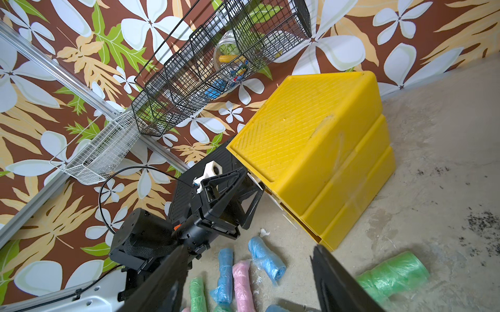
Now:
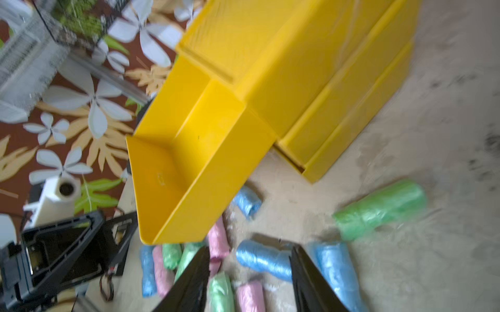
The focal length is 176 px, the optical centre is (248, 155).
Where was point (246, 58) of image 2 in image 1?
[278, 166]
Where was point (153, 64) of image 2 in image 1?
[196, 141]
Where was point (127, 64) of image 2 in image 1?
[176, 141]
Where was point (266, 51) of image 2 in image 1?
[290, 166]
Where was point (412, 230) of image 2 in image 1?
[423, 302]
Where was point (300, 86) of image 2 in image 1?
[312, 182]
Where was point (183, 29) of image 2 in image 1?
[224, 121]
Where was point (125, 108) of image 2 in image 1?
[166, 173]
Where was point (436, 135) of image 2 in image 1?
[428, 214]
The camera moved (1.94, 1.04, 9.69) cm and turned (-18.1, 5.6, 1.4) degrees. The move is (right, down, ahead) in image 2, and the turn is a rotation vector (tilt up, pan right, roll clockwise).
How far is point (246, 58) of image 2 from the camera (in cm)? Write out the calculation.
Match in image 1: (278, 166)
Lens distortion: small, but non-square pixels can throw off triangulation
Depth ~ 14.2 cm
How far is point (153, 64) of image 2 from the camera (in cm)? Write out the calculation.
Match in image 1: (196, 141)
Lens distortion: small, but non-square pixels can throw off triangulation
Depth ~ 65.3 cm
